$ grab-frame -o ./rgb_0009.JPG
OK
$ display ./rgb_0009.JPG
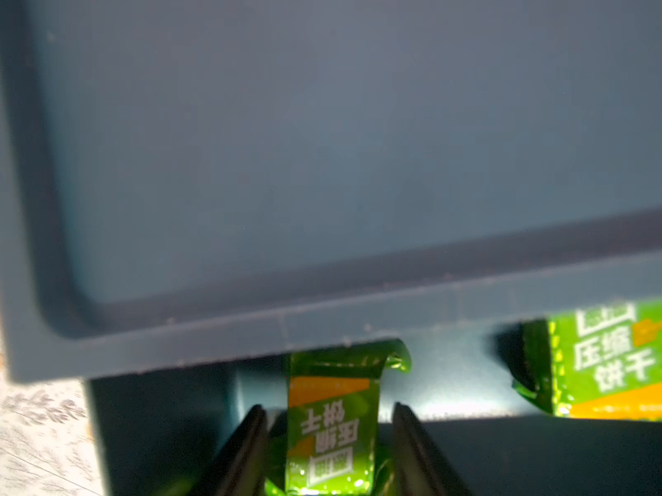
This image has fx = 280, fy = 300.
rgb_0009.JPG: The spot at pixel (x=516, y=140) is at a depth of 0.043 m.
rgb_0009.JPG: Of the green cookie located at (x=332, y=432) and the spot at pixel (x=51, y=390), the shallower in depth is the green cookie located at (x=332, y=432).
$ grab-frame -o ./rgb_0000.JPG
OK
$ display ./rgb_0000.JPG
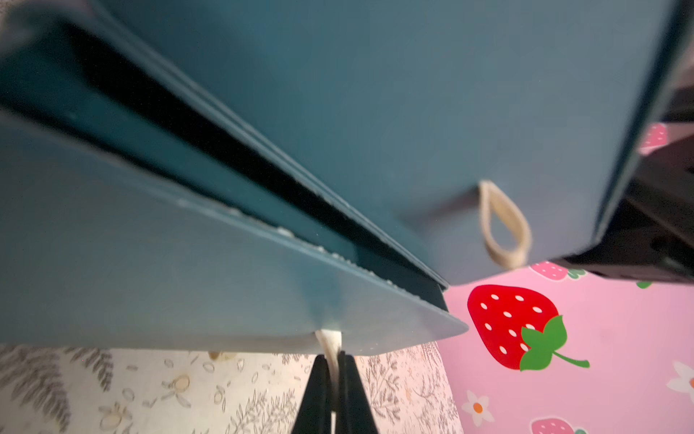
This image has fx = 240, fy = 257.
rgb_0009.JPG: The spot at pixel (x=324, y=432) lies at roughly 0.082 m from the camera.
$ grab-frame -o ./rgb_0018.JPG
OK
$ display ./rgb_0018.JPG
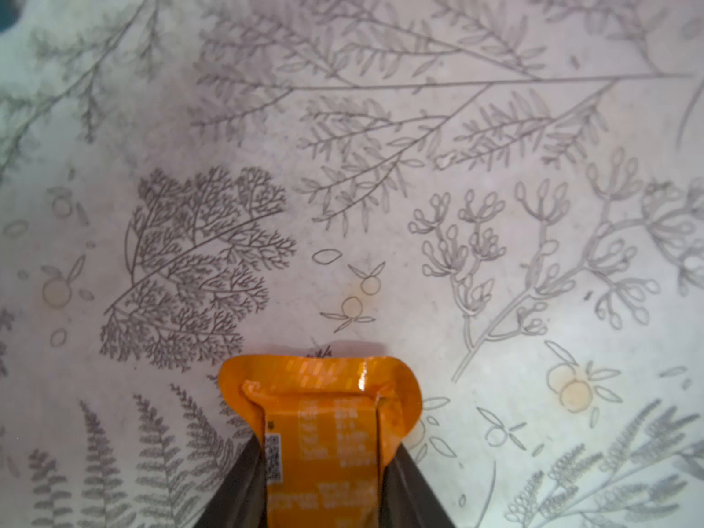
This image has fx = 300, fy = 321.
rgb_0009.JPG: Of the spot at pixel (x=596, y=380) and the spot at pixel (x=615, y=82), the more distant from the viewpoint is the spot at pixel (x=596, y=380).
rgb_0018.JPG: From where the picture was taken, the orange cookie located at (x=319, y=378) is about 0.082 m away.
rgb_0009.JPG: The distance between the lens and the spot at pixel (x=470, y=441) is 0.109 m.
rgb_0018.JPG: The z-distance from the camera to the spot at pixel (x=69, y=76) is 0.078 m.
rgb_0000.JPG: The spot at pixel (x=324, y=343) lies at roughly 0.095 m from the camera.
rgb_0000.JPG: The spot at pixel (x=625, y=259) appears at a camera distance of 0.131 m.
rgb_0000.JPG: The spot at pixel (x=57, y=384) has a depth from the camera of 0.110 m.
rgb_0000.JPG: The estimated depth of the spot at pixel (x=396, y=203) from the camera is 0.062 m.
